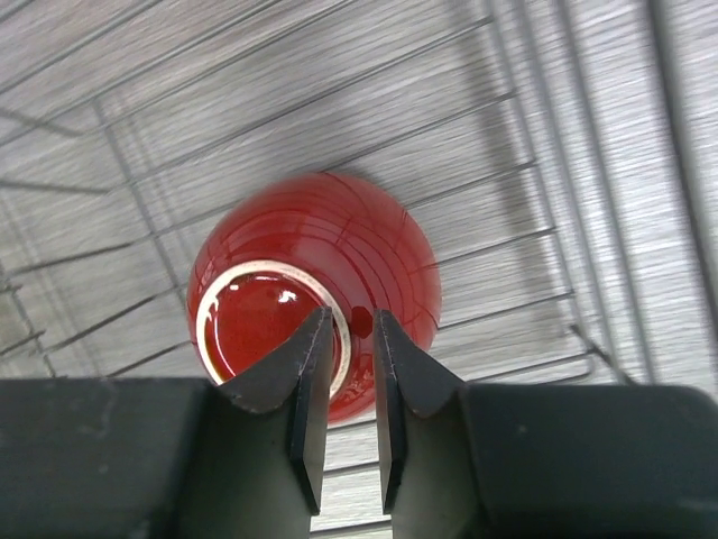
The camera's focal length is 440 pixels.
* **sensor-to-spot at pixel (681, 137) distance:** 19.1 centimeters
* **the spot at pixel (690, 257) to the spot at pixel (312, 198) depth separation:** 3.0 centimeters
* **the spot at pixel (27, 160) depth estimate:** 26.2 centimeters
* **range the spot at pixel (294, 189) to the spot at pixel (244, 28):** 10.1 centimeters
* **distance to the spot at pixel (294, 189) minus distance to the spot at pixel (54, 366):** -11.9 centimeters
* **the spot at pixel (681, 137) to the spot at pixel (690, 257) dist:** 5.5 centimeters
